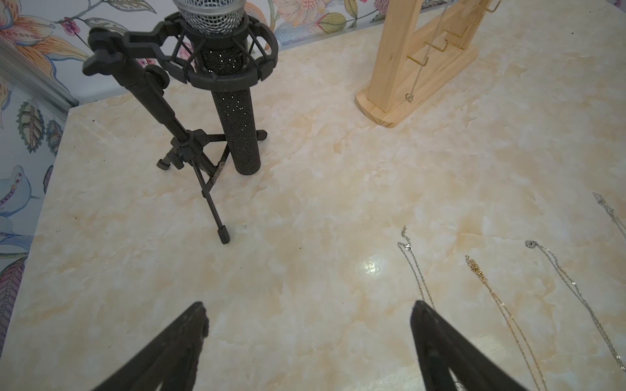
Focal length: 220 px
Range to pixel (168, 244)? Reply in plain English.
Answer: Looking through the camera, pixel (168, 244) is about 30 cm away.
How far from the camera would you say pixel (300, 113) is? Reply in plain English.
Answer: The distance from the camera to pixel (300, 113) is 38 cm.
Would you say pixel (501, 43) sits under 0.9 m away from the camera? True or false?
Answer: true
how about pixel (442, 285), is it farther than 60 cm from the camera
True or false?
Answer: false
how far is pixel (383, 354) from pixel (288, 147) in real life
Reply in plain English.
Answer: The Euclidean distance from pixel (288, 147) to pixel (383, 354) measures 28 cm.
